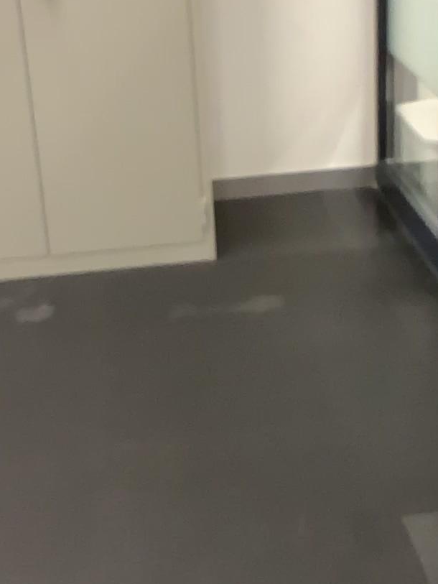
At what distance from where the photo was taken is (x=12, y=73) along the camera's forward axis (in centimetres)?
327

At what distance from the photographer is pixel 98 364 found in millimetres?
2983

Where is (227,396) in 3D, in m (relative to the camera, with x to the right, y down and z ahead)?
(0.02, 0.25, 2.81)

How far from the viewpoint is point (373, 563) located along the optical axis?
2220 mm

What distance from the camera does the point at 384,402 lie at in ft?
9.02

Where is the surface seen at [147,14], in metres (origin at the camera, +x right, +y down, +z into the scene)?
(-0.20, -0.78, 3.23)

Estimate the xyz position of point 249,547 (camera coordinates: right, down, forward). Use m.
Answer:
(0.06, 0.49, 2.29)

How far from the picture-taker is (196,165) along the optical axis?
3.46 m

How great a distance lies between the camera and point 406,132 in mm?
3940

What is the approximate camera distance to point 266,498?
7.99 feet

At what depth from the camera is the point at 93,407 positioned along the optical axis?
9.18ft

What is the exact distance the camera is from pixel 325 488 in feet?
8.06
